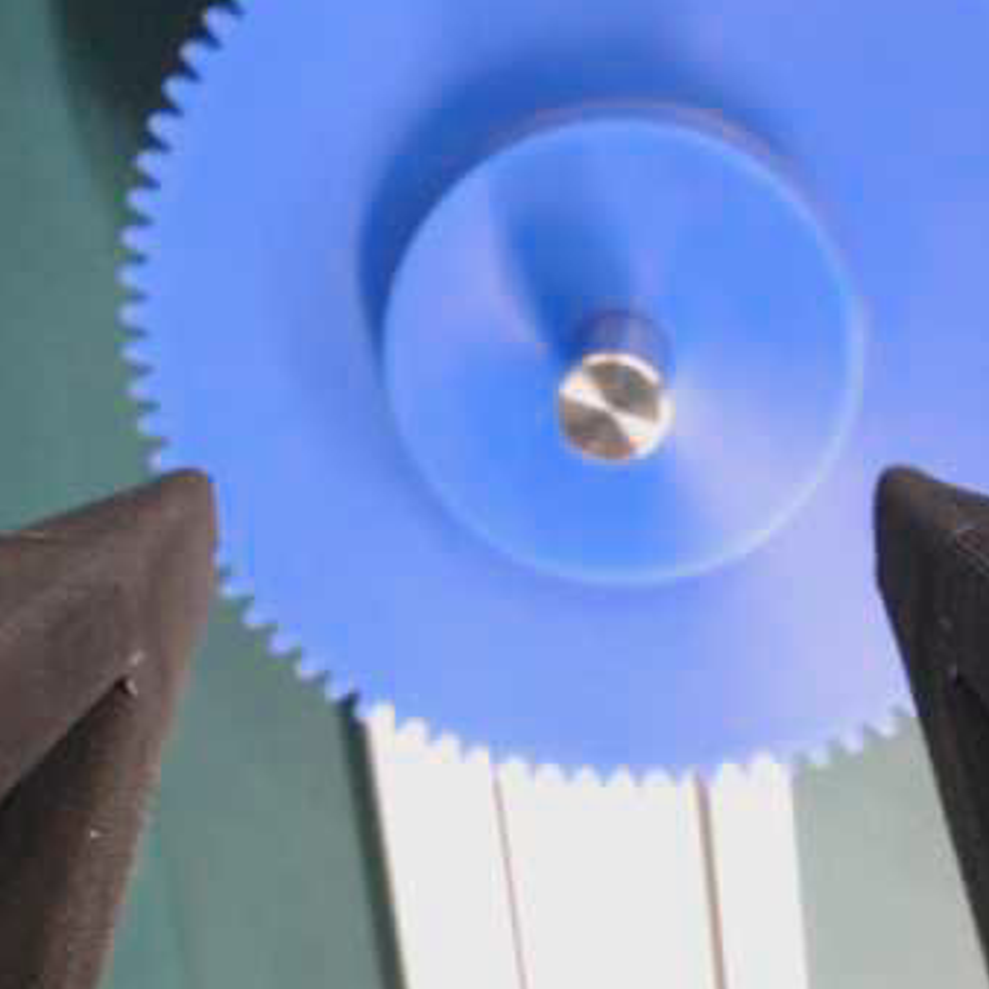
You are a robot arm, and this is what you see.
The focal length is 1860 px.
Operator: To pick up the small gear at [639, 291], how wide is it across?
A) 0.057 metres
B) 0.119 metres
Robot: A)
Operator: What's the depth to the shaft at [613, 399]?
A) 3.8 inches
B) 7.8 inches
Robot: B)
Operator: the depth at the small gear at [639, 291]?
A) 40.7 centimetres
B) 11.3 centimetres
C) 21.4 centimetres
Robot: C)
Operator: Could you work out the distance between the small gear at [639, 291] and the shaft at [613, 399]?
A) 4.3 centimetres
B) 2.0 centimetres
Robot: B)
